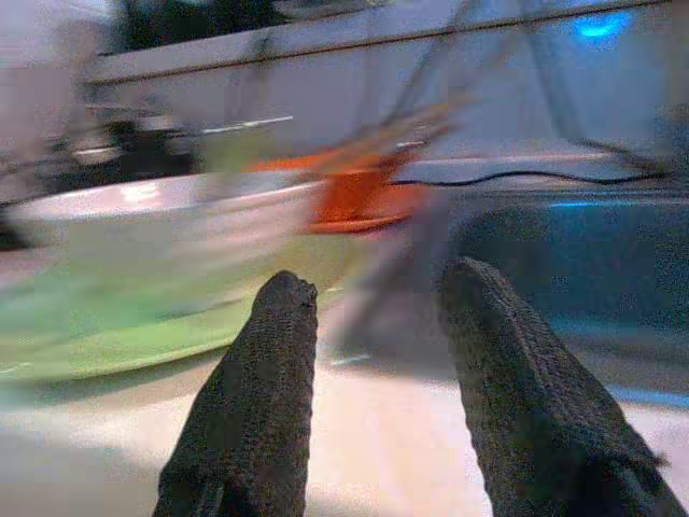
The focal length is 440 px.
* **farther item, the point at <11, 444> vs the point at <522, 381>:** The point at <11, 444>.
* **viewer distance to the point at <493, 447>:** 69 mm.
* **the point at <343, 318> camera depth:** 224 mm.
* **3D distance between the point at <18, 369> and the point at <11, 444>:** 30 mm.
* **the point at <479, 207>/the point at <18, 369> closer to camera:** The point at <18, 369>.
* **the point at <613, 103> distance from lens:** 510 mm.
